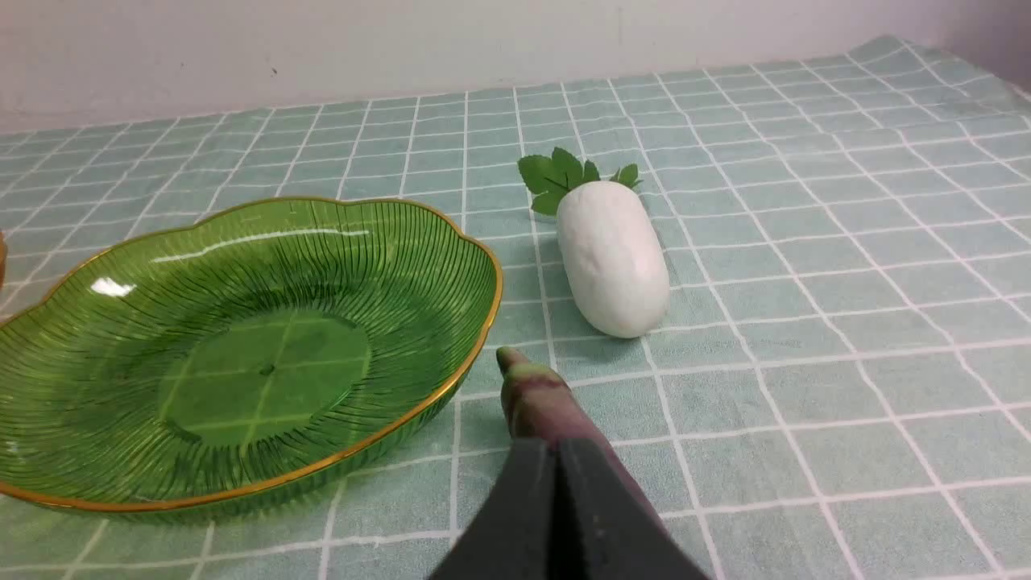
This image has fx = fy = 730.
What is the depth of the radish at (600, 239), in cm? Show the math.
Physical span ~ 4.9 cm
Edges: (561, 253), (650, 223)
Span in pixels = sqrt((650 - 561)**2 + (253 - 223)**2) = 94 px
Distance from the camera = focal length * physical span / span in pixels = 730 * 4.9 / 94 = 38.1 cm
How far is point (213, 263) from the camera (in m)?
0.434
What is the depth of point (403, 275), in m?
0.428
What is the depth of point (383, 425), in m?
0.332
